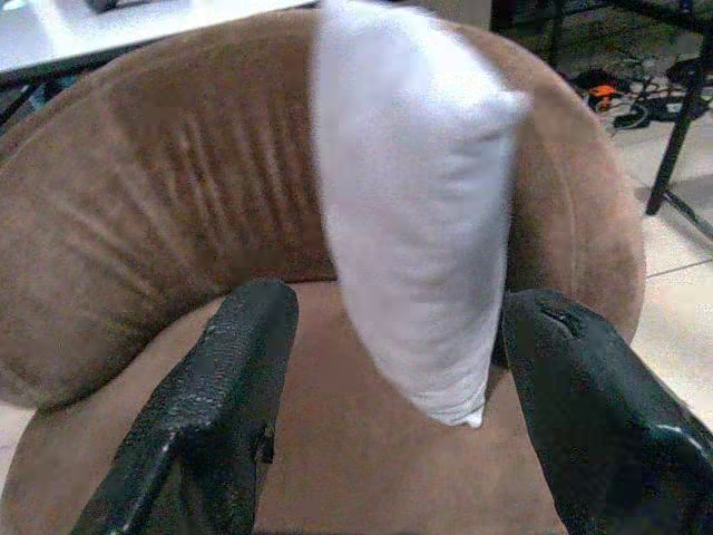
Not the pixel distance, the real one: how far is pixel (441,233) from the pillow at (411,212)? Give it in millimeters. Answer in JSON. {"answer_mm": 30}
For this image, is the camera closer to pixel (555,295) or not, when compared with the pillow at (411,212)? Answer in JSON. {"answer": true}
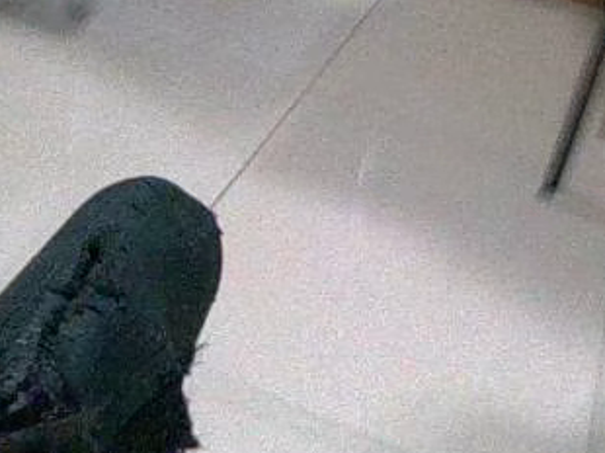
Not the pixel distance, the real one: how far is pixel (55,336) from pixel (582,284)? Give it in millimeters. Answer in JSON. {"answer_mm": 1008}
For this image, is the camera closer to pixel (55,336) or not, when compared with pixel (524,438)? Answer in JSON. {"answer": true}
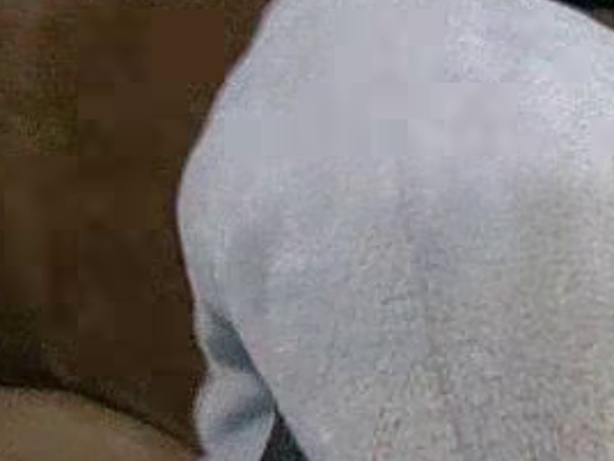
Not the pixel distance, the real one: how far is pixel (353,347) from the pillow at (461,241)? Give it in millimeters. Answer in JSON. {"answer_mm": 11}
